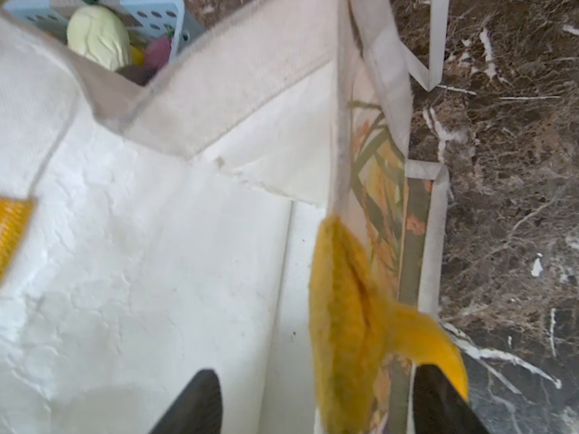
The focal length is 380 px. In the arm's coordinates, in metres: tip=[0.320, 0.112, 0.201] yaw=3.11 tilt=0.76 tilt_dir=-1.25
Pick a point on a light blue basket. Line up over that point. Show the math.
Light blue basket: pixel (150, 10)
Where the gripper would land: (395, 309)
Gap right in the image ≈ -0.175 m
Gap up in the image ≈ 0.220 m
Image right, in the arm's axes = (cos(yaw), sin(yaw)) = (cos(3.11), sin(3.11)) = (-1.000, 0.032)
Image up, in the arm's axes = (-sin(yaw), cos(yaw)) = (-0.032, -1.000)
Move = gap right × image right + gap up × image up = -0.175 × (-1.000, 0.032) + 0.220 × (-0.032, -1.000) = (0.168, -0.226) m
Target = tip + move = (0.320, 0.112) + (0.168, -0.226) = (0.488, -0.114) m
Distance to move = √(0.168² + (-0.226)²) = 0.282 m
Lined up to begin with (within 0.02 m)? 0.282 ≥ 0.02, so no
